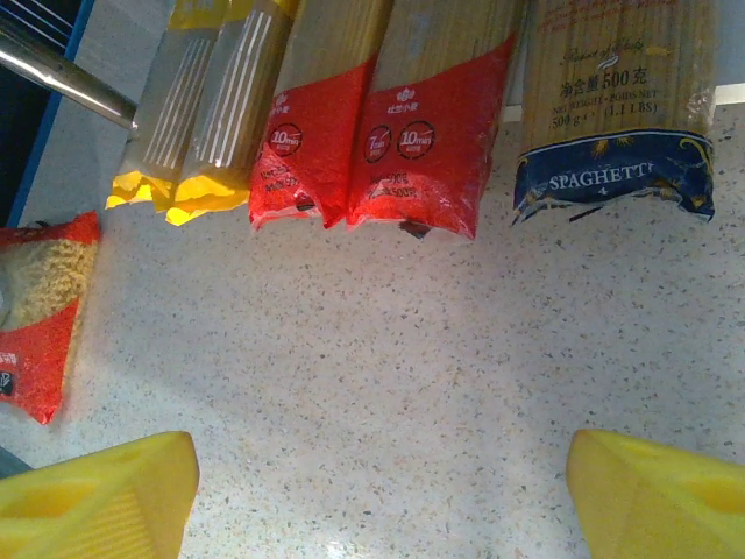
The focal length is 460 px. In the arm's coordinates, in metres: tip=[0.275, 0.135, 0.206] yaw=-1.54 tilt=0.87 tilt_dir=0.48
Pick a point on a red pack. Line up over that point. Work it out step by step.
Red pack: at (427, 133)
Spot straight below the gripper: (538, 434)
Gap right in the image ≈ -0.021 m
Gap up in the image ≈ 0.144 m
Image right, in the arm's axes = (cos(yaw), sin(yaw)) = (cos(-1.54), sin(-1.54)) = (0.031, -1.000)
Image up, in the arm's axes = (-sin(yaw), cos(yaw)) = (1.000, 0.031)
Move = gap right · image right + gap up · image up = -0.021 · (0.031, -1.000) + 0.144 · (1.000, 0.031) = (0.143, 0.025) m
Target = tip + move = (0.275, 0.135) + (0.143, 0.025) = (0.418, 0.160) m
Length of the move = √(0.143² + 0.025²) = 0.145 m
Lined up before the move (within 0.02 m)? 0.145 ≥ 0.02, so no
